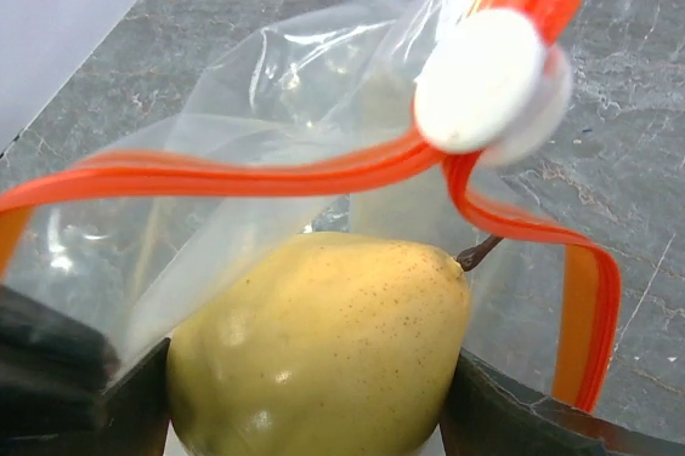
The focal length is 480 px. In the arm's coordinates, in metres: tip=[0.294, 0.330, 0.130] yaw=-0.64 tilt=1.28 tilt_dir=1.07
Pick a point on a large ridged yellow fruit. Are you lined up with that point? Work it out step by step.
Large ridged yellow fruit: at (309, 375)
Going straight down, the gripper lands at: (304, 346)
Offset right in the image ~ 0.020 m
Offset up in the image ~ -0.019 m
Image right, in the arm's axes = (cos(yaw), sin(yaw)) = (cos(-0.64), sin(-0.64)) = (0.802, -0.597)
Image up, in the arm's axes = (-sin(yaw), cos(yaw)) = (0.597, 0.802)
Move = offset right * image right + offset up * image up = 0.020 * (0.802, -0.597) + (-0.019) * (0.597, 0.802) = (0.005, -0.027) m
Goal = tip + move = (0.294, 0.330) + (0.005, -0.027) = (0.299, 0.303) m
Length of the move = sqrt(0.005**2 + (-0.027)**2) = 0.027 m
Lined up (within 0.02 m)? 0.027 >= 0.02, so no
